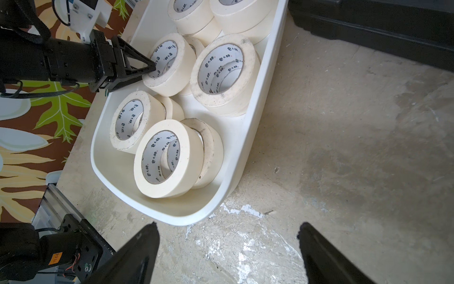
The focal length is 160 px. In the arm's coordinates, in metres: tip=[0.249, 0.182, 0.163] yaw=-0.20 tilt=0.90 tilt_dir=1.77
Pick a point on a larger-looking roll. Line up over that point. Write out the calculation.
Larger-looking roll: pixel (237, 15)
Where the gripper would land: (274, 215)
Offset right in the image ≈ -0.020 m
Offset up in the image ≈ 0.290 m
Image right, in the arm's axes = (cos(yaw), sin(yaw)) = (cos(-0.20), sin(-0.20)) = (0.980, -0.199)
Image up, in the arm's axes = (-sin(yaw), cos(yaw)) = (0.199, 0.980)
Move = offset right * image right + offset up * image up = -0.020 * (0.980, -0.199) + 0.290 * (0.199, 0.980) = (0.038, 0.288) m
Target = tip + move = (0.249, 0.182) + (0.038, 0.288) = (0.287, 0.470) m
Distance to move = sqrt(0.038^2 + 0.288^2) = 0.290 m
Already lined up (within 0.02 m)? 0.290 >= 0.02, so no
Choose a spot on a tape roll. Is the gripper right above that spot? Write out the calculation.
Tape roll: pixel (224, 73)
Where the gripper would land: (274, 215)
Offset right in the image ≈ -0.073 m
Offset up in the image ≈ 0.245 m
Image right, in the arm's axes = (cos(yaw), sin(yaw)) = (cos(-0.20), sin(-0.20)) = (0.980, -0.199)
Image up, in the arm's axes = (-sin(yaw), cos(yaw)) = (0.199, 0.980)
Move = offset right * image right + offset up * image up = -0.073 * (0.980, -0.199) + 0.245 * (0.199, 0.980) = (-0.023, 0.255) m
Target = tip + move = (0.249, 0.182) + (-0.023, 0.255) = (0.226, 0.437) m
Distance to move = sqrt((-0.023)^2 + 0.255^2) = 0.256 m
Lined up (within 0.02 m)? 0.256 >= 0.02, so no
